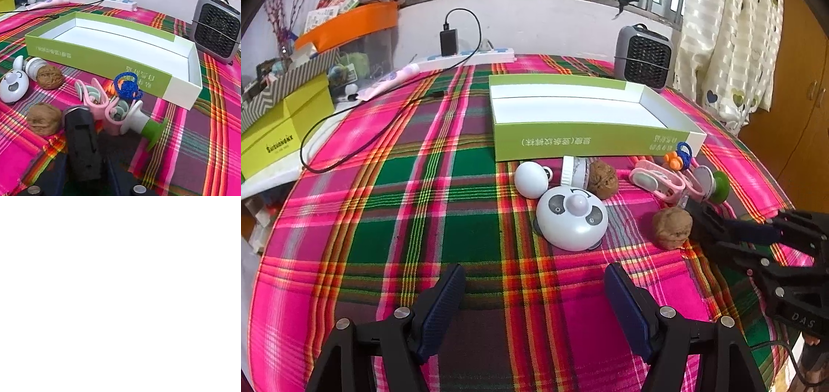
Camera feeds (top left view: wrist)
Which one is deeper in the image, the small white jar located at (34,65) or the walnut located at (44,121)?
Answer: the small white jar
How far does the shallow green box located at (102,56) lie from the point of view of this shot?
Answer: around 18.7 cm
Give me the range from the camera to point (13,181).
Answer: around 9.7 cm
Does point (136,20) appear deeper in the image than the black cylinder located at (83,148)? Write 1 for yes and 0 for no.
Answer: 1
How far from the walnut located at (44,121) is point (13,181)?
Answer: around 5.6 cm
